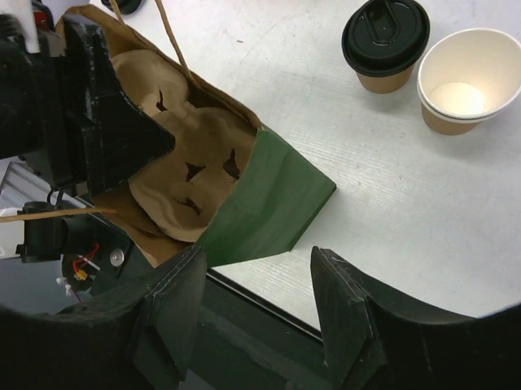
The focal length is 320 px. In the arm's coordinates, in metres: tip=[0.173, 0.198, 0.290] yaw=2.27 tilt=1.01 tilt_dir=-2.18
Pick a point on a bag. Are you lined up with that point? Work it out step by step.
Bag: pixel (207, 211)
Going straight down, the gripper lands at: (337, 227)
Gap right in the picture ≈ -0.079 m
Gap up in the picture ≈ 0.014 m
Picture right, in the arm's axes = (cos(yaw), sin(yaw)) = (cos(2.27), sin(2.27)) = (-0.644, 0.765)
Picture up, in the arm's axes = (-sin(yaw), cos(yaw)) = (-0.765, -0.644)
Move = gap right * picture right + gap up * picture up = -0.079 * (-0.644, 0.765) + 0.014 * (-0.765, -0.644) = (0.040, -0.069) m
Target = tip + move = (0.173, 0.198) + (0.040, -0.069) = (0.213, 0.129) m
Distance to move = sqrt(0.040^2 + (-0.069)^2) = 0.080 m
Lined up (within 0.02 m)? 0.080 >= 0.02, so no
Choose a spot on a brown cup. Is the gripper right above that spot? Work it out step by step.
Brown cup: pixel (387, 84)
Going straight down, the gripper lands at: (337, 227)
Gap right in the picture ≈ 0.066 m
Gap up in the picture ≈ 0.168 m
Picture right, in the arm's axes = (cos(yaw), sin(yaw)) = (cos(2.27), sin(2.27)) = (-0.644, 0.765)
Picture up, in the arm's axes = (-sin(yaw), cos(yaw)) = (-0.765, -0.644)
Move = gap right * picture right + gap up * picture up = 0.066 * (-0.644, 0.765) + 0.168 * (-0.765, -0.644) = (-0.171, -0.058) m
Target = tip + move = (0.173, 0.198) + (-0.171, -0.058) = (0.002, 0.140) m
Distance to move = sqrt((-0.171)^2 + (-0.058)^2) = 0.181 m
Lined up (within 0.02 m)? 0.181 >= 0.02, so no
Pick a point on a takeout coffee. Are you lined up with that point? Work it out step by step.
Takeout coffee: pixel (386, 34)
Going straight down, the gripper lands at: (337, 227)
Gap right in the picture ≈ 0.066 m
Gap up in the picture ≈ 0.201 m
Picture right, in the arm's axes = (cos(yaw), sin(yaw)) = (cos(2.27), sin(2.27)) = (-0.644, 0.765)
Picture up, in the arm's axes = (-sin(yaw), cos(yaw)) = (-0.765, -0.644)
Move = gap right * picture right + gap up * picture up = 0.066 * (-0.644, 0.765) + 0.201 * (-0.765, -0.644) = (-0.196, -0.079) m
Target = tip + move = (0.173, 0.198) + (-0.196, -0.079) = (-0.023, 0.119) m
Distance to move = sqrt((-0.196)^2 + (-0.079)^2) = 0.211 m
Lined up (within 0.02 m)? 0.211 >= 0.02, so no
